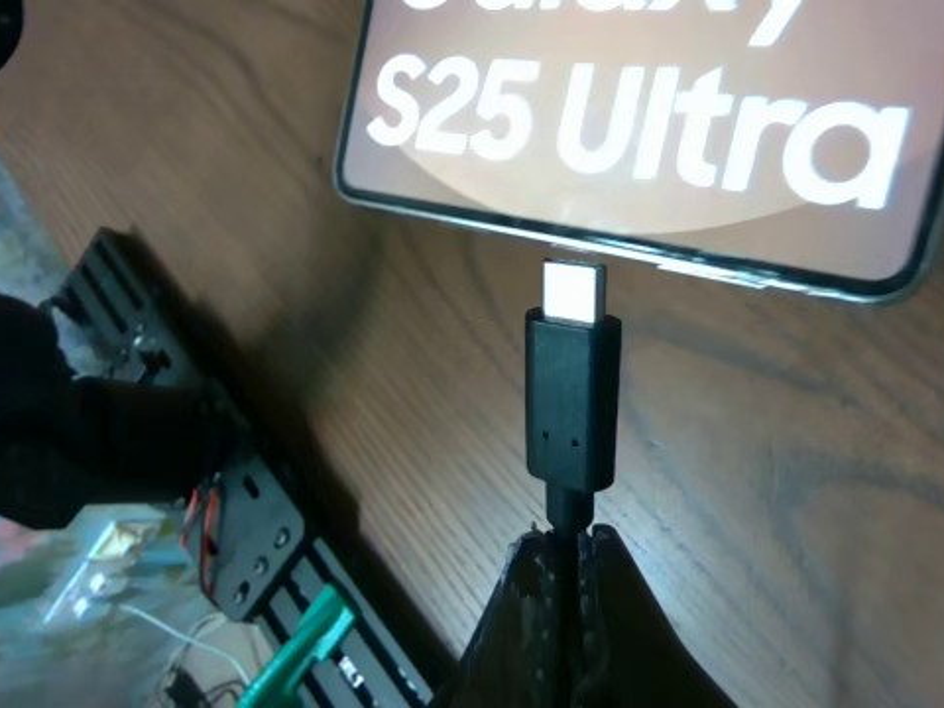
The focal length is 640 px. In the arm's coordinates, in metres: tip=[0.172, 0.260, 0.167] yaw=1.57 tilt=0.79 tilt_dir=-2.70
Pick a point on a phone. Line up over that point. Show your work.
Phone: pixel (720, 138)
Where the gripper would land: (730, 551)
Error right in the picture ≈ 0.032 m
Error up in the picture ≈ 0.050 m
Picture right, in the arm's axes = (cos(yaw), sin(yaw)) = (cos(1.57), sin(1.57)) = (0.001, 1.000)
Picture up, in the arm's axes = (-sin(yaw), cos(yaw)) = (-1.000, 0.001)
Move = error right × picture right + error up × picture up = 0.032 × (0.001, 1.000) + 0.050 × (-1.000, 0.001) = (-0.050, 0.032) m
Target = tip + move = (0.172, 0.260) + (-0.050, 0.032) = (0.122, 0.292) m
Length of the move = √((-0.050)² + 0.032²) = 0.059 m
Lined up before moving (within 0.02 m)? 0.059 ≥ 0.02, so no
